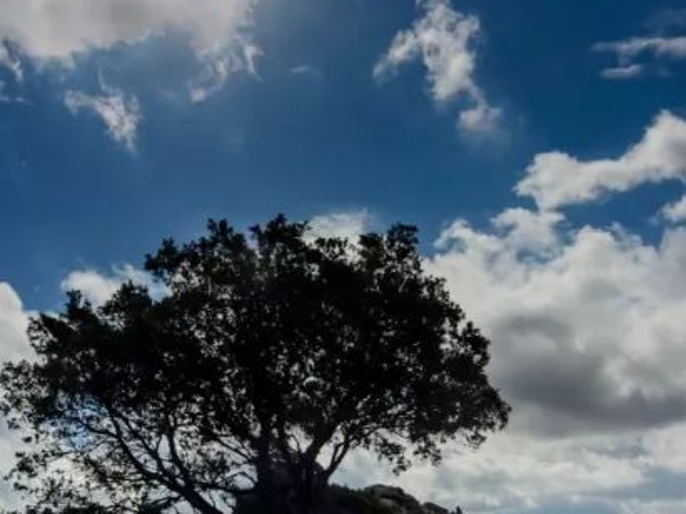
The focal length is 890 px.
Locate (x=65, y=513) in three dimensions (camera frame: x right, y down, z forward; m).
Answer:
(-11.69, 10.87, 35.81)

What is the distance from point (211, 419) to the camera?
40.1 m

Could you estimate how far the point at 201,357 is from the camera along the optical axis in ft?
128

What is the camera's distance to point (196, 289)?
1558 inches

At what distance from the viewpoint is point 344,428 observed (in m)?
41.1

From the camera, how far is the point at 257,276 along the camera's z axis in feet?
130

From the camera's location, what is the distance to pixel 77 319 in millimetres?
40096

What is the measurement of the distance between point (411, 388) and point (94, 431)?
1475cm

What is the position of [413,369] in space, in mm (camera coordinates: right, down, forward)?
(3103, 5350, 40679)

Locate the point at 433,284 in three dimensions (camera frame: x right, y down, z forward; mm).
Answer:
(4068, 1472, 41574)

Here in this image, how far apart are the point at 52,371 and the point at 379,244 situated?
52.2 ft

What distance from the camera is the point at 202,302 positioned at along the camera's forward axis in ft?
129

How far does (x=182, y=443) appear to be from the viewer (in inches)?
1582

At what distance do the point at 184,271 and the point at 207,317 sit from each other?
2676mm

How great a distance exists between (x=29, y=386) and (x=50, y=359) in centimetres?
158

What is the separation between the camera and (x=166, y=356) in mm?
38560
